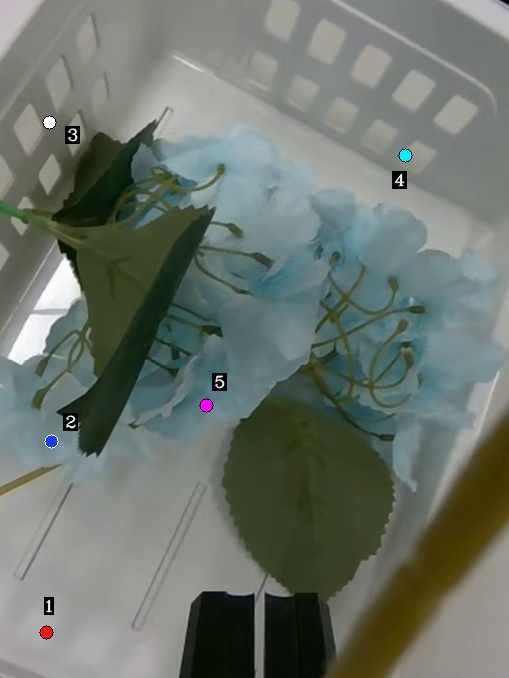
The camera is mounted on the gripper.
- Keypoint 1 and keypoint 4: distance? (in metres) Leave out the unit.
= 0.312
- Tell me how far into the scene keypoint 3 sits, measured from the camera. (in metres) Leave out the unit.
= 0.253
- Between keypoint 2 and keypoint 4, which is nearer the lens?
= keypoint 2
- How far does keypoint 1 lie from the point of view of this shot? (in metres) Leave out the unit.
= 0.267
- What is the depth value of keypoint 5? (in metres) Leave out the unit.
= 0.247
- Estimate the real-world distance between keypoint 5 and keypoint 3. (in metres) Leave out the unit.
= 0.145
